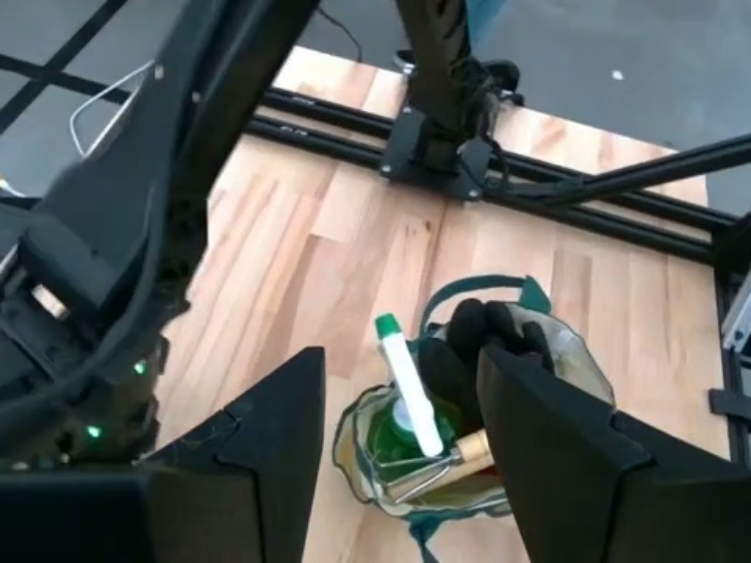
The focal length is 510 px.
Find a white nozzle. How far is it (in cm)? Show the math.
Location: (406, 398)
Endpoints: (380, 317), (436, 456)
Apparent span = sqrt((436 - 380)**2 + (456 - 317)**2) = 150 px
Real span ~ 9.4 cm
Depth = focal length * real span / apparent span = 510 * 9.4 / 150 = 32.0 cm
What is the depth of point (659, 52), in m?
2.261
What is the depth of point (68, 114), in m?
1.728
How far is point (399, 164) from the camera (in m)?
0.602
